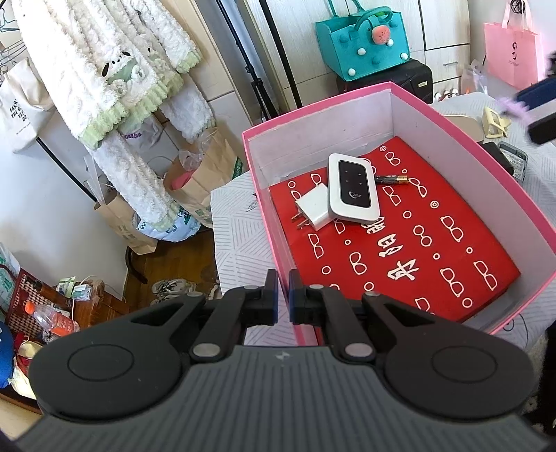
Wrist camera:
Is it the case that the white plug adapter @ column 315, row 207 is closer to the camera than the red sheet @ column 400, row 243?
nope

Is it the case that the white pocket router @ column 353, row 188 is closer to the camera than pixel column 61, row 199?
yep

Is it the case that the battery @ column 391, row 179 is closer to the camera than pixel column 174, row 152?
yep

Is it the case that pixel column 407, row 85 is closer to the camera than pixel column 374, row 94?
nope

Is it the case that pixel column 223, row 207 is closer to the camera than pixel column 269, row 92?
yep

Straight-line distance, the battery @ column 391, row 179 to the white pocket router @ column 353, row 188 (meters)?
0.050m

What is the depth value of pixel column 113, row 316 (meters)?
0.607m

